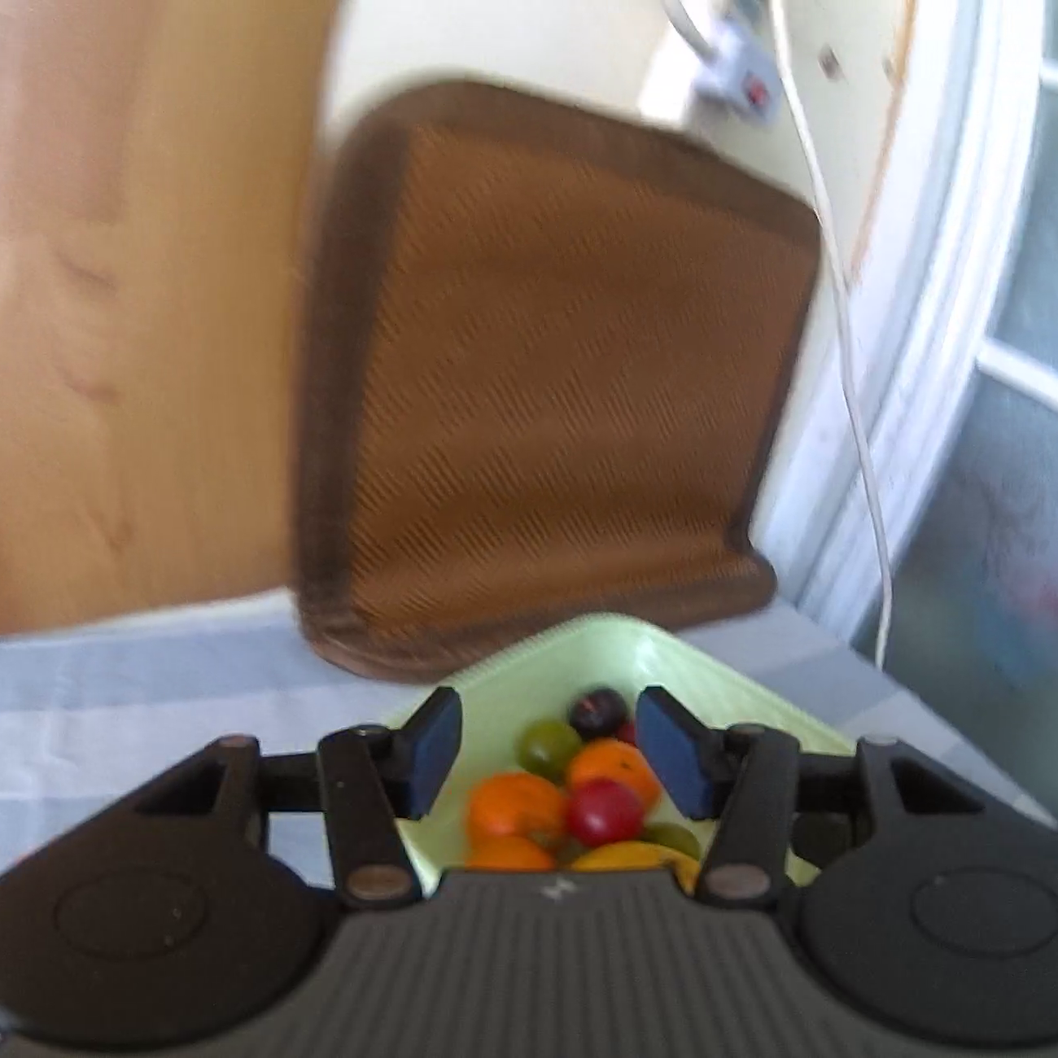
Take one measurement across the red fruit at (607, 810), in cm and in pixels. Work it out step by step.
True size ≈ 2.8 cm
Opposite edges: (566, 820), (642, 802)
Apparent size = sqrt((642 - 566)^2 + (820 - 802)^2) = 78 px
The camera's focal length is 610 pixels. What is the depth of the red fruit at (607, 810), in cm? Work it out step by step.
Distance = focal length * true size / apparent size = 610 * 2.8 / 78 = 21.9 cm
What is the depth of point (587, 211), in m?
0.283
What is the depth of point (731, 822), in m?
0.072
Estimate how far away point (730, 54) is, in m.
0.217
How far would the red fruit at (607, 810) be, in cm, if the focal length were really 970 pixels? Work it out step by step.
Distance = focal length * true size / apparent size = 970 * 2.8 / 78 = 34.8 cm
